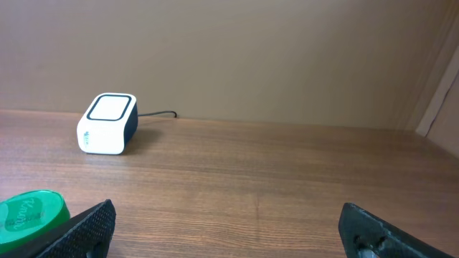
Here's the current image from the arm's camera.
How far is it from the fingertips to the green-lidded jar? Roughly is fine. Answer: 0.22m
